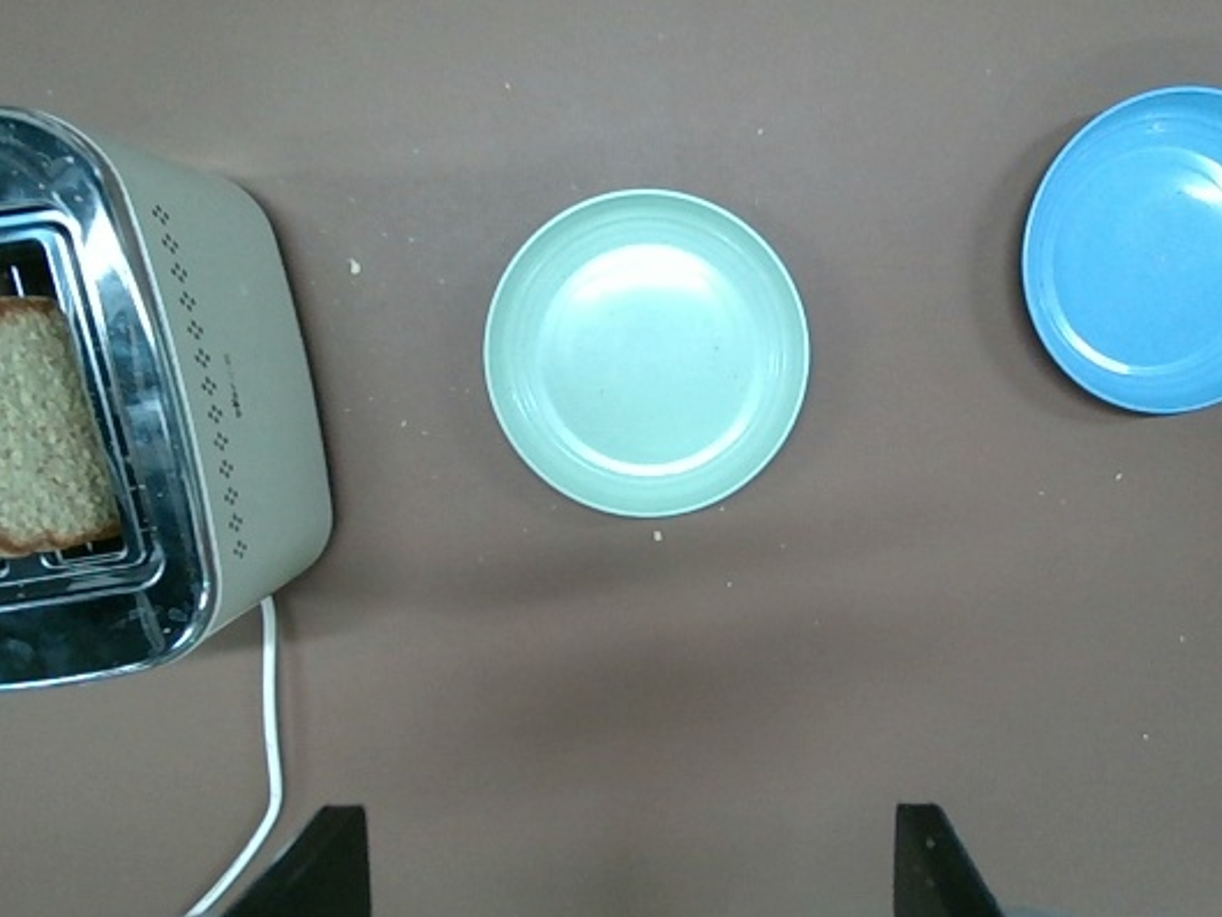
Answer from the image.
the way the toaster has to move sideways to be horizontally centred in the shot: right.
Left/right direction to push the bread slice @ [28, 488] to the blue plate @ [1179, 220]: right.
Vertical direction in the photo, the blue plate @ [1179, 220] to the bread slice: down.
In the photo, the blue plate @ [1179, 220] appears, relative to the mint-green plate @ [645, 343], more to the right.
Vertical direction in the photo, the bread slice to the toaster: up.
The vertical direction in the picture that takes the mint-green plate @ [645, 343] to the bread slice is down.
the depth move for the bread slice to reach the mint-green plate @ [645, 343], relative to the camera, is farther
